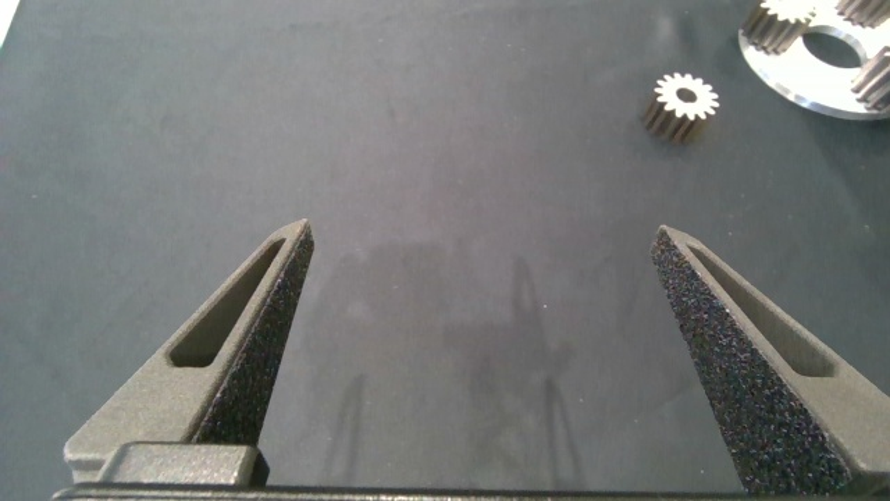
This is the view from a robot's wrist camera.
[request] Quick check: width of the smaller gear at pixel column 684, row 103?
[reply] 3.7cm
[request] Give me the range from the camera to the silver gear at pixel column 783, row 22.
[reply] 33.6cm
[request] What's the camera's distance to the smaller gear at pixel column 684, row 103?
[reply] 30.1cm
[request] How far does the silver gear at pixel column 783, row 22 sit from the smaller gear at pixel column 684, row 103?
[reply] 12.4cm
